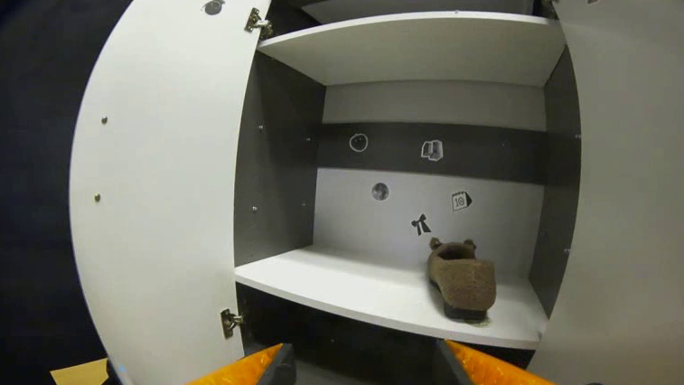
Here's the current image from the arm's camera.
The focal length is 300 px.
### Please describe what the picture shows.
The picture shows an open white and dark grey cabinet with small stickers on its back panel and a brown, slipper-like object resting on a shelf, with orange gripper fingers visible at the bottom edge.

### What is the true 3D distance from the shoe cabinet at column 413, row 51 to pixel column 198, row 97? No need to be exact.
37 cm

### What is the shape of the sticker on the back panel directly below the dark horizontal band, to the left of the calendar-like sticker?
The sticker is round.

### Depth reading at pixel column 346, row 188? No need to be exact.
65 cm

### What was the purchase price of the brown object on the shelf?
The purchase price of the brown object cannot be determined from the photo.

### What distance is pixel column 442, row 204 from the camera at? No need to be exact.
55 cm

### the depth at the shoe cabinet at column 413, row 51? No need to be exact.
45 cm

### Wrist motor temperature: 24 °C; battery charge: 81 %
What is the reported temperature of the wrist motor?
The reported wrist motor temperature is 24 °C.

